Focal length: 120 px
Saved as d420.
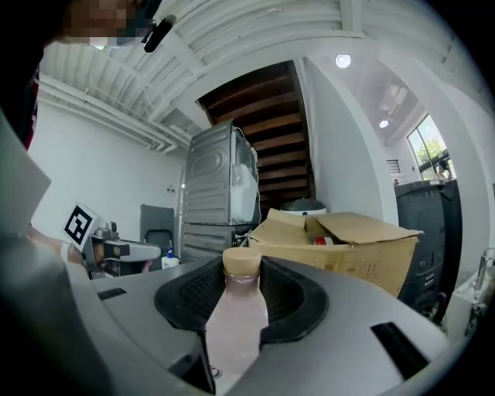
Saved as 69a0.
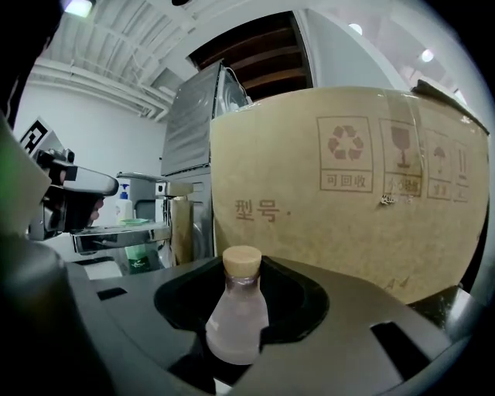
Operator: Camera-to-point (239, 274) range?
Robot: roughly 3.2 inches
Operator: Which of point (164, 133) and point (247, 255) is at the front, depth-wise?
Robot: point (247, 255)
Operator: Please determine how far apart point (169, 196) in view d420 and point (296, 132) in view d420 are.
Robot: roughly 99.5 inches
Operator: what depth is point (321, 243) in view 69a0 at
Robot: roughly 3.8 inches
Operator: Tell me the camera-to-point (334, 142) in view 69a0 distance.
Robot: roughly 3.2 inches
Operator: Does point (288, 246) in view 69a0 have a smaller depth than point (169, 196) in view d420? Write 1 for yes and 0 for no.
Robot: 1
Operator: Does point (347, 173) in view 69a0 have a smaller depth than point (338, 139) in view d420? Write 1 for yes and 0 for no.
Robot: 1
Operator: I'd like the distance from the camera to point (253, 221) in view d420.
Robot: roughly 35.8 inches
